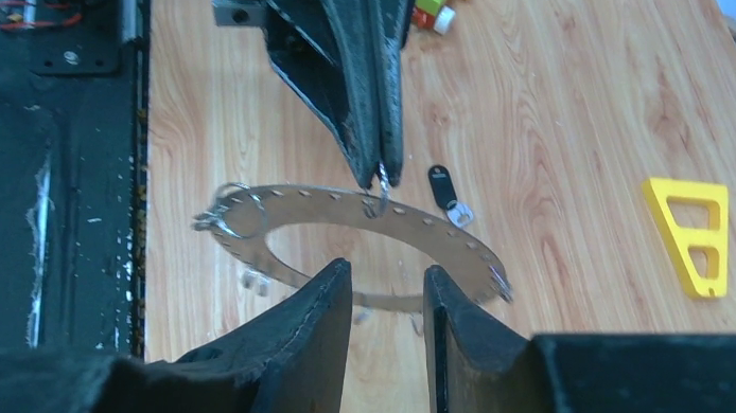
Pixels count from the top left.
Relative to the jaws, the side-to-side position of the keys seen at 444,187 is 1.7 inches right.
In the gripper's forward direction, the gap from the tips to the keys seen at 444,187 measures 8.7 inches.
